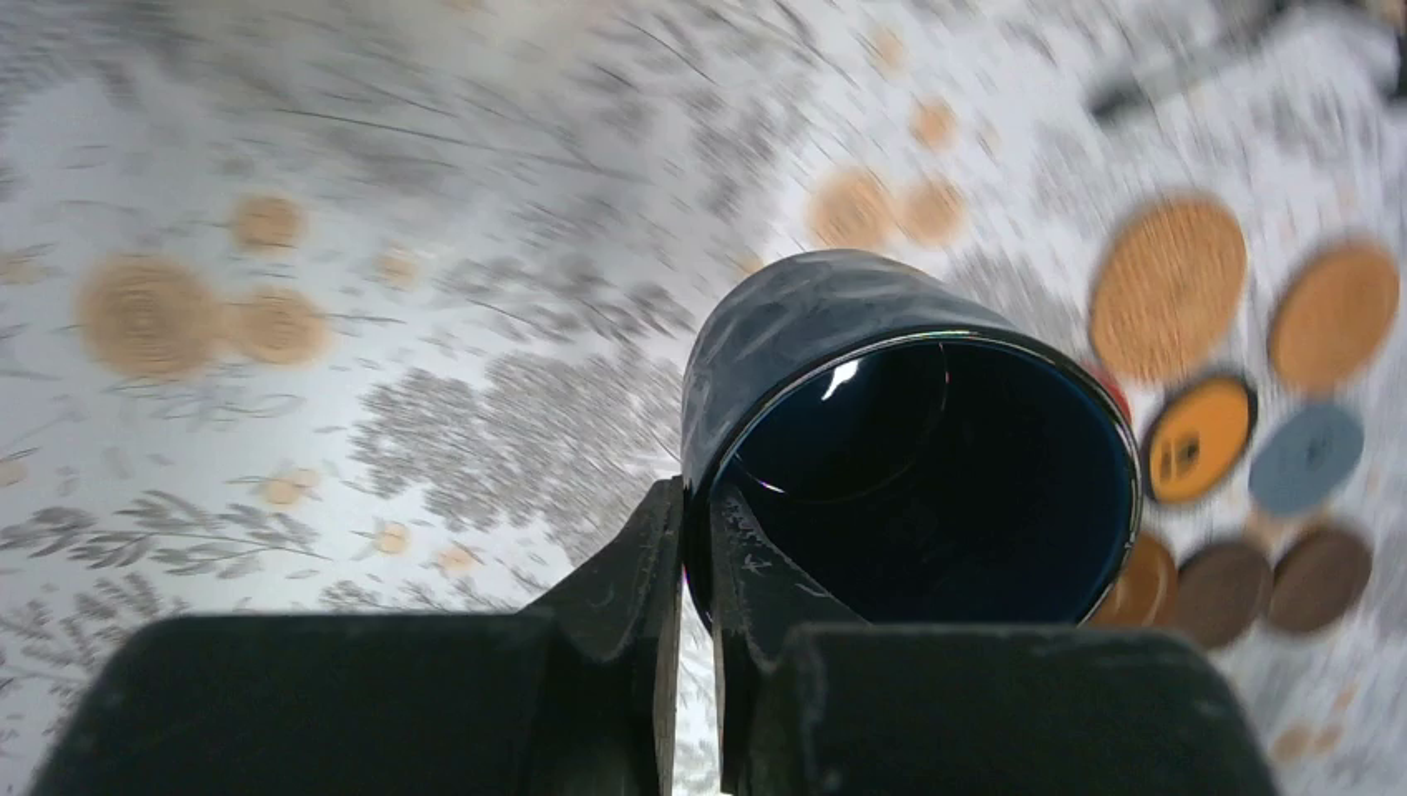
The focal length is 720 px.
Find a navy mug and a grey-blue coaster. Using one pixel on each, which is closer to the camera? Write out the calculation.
Navy mug: pixel (921, 446), depth ≈ 20.1 cm
Grey-blue coaster: pixel (1306, 460), depth ≈ 45.0 cm
Comparison: 20.1 < 45.0
Answer: navy mug
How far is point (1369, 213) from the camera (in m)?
0.402
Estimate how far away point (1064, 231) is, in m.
0.351
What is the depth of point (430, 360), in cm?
28.8
